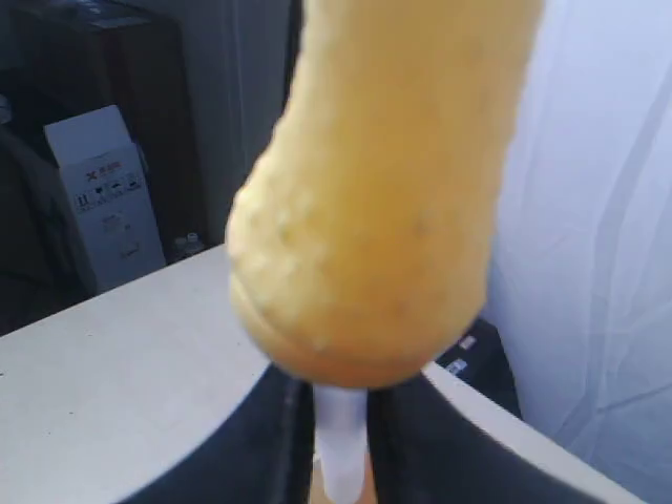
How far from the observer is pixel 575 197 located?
0.585 metres

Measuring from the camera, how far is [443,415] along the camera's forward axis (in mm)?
80

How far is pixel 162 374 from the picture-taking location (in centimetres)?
57.9

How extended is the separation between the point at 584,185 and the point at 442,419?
563 mm

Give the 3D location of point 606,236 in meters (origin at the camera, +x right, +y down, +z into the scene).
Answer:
(0.296, 0.008, 0.569)

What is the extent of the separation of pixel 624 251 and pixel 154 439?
52.0 cm

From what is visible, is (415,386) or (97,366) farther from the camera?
(97,366)

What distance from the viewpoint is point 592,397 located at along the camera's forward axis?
63.6cm

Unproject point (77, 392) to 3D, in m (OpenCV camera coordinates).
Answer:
(-0.271, 0.171, 0.549)

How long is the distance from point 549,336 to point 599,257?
0.436 feet

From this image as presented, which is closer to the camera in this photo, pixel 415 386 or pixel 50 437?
pixel 415 386

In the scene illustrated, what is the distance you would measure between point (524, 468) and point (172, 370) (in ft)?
1.878

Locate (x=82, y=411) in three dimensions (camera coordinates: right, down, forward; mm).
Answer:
(-257, 185, 532)

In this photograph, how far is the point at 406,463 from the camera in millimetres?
68

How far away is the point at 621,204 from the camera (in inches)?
21.52

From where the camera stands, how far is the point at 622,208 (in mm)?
548

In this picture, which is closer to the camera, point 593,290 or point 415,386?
point 415,386

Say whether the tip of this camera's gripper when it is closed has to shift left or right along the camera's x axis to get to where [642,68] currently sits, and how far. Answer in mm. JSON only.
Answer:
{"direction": "right", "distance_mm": 294}

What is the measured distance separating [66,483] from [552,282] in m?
0.558

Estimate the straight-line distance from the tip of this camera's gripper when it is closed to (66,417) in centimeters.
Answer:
50.9

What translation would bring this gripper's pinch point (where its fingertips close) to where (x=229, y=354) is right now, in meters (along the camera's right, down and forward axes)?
(-0.126, 0.113, 0.490)

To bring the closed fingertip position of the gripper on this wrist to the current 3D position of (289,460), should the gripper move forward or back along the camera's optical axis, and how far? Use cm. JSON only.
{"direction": "back", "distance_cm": 4.9}

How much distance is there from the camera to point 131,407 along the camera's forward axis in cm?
53.9

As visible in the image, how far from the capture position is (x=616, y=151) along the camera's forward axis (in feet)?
1.766
